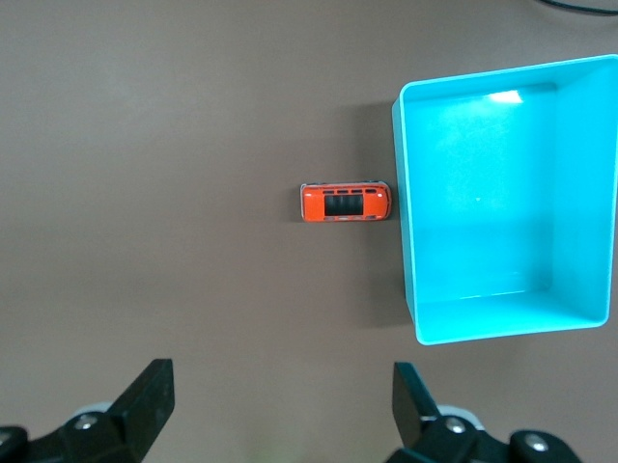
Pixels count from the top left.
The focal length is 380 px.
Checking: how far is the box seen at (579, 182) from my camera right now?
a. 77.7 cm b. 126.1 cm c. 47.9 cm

c

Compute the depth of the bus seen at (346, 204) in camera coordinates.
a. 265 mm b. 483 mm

b

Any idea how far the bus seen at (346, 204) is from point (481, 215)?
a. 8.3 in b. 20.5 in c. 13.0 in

a

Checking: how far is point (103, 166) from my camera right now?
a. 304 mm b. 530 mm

b

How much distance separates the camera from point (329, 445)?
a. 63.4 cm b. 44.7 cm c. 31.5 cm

a

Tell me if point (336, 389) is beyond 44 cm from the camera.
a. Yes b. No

a

